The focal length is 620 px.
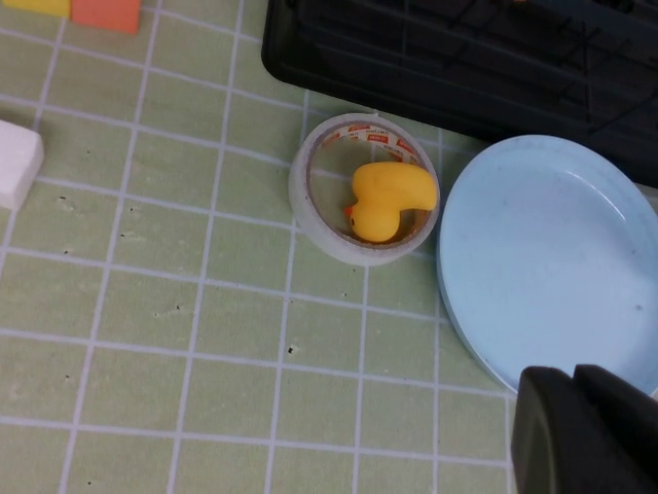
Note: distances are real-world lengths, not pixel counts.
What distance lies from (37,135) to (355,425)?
22.7 cm

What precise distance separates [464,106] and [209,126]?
170 millimetres

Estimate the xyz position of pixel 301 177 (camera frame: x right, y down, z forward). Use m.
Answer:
(-0.014, -0.046, 0.363)

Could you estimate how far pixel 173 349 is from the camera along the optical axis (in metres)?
0.327

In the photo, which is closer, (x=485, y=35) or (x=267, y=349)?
(x=267, y=349)

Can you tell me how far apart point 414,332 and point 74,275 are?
0.647 feet

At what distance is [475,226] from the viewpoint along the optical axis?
41.1 cm

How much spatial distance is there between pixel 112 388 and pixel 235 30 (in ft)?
0.776

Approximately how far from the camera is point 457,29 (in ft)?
1.469

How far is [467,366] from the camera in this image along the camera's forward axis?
0.391 m

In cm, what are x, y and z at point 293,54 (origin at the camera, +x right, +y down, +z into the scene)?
(-2.0, -12.4, 38.5)

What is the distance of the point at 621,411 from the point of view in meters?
0.093

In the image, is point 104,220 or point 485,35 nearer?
point 104,220

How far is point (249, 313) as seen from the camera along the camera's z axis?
0.346m

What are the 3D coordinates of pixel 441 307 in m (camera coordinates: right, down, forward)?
(0.074, 0.033, 0.394)

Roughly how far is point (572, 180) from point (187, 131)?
276mm

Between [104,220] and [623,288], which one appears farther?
[623,288]

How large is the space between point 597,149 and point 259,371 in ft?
0.976

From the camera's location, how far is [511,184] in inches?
17.07

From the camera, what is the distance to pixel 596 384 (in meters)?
0.102

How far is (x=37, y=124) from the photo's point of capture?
33.9 centimetres
